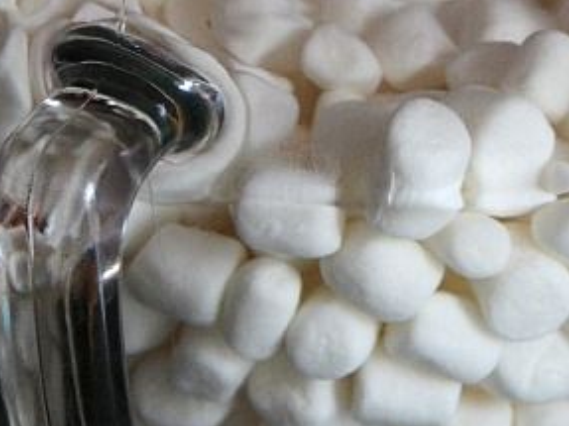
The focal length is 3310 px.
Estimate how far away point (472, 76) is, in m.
0.493
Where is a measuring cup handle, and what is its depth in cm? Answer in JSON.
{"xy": [86, 345], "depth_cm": 48.8}
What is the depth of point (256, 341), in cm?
49.6
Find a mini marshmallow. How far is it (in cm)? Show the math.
Pixel: (419, 169)
Endpoints: (403, 236), (437, 102)
Apparent size = √((437 − 403)² + (236 − 102)²) = 138 px
True size ≈ 2.0 cm
Depth = focal length × true size ÷ apparent size = 3310 × 2.0 ÷ 138 = 48.0 cm
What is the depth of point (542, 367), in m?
0.501
